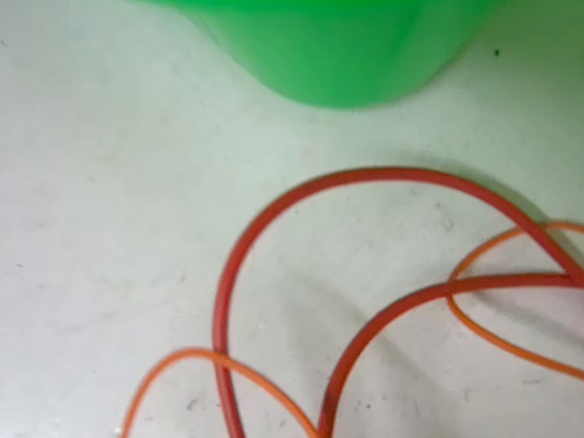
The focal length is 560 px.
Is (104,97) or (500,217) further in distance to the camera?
(104,97)

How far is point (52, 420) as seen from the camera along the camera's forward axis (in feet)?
0.471

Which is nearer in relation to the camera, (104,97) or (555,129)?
(555,129)

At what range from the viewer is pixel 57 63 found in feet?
0.582

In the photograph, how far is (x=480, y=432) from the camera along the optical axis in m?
0.128

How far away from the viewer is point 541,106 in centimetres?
15.1

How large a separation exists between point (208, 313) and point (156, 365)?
1.8 cm

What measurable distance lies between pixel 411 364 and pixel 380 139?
5.7 centimetres

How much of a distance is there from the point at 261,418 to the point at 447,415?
45mm

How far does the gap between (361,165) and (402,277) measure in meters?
0.031

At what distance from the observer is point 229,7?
63 millimetres

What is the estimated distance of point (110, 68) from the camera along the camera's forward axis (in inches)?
6.85

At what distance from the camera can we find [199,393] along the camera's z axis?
0.461ft

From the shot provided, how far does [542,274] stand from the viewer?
13.6cm

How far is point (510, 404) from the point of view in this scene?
0.423 ft

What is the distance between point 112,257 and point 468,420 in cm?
10.1

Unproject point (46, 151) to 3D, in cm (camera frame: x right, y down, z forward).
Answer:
(-7.1, -1.7, 16.8)

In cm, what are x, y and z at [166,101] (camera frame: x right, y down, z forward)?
(-3.6, -3.1, 16.8)

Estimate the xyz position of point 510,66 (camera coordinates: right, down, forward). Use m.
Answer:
(0.060, -0.038, 0.156)

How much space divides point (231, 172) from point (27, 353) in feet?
0.234
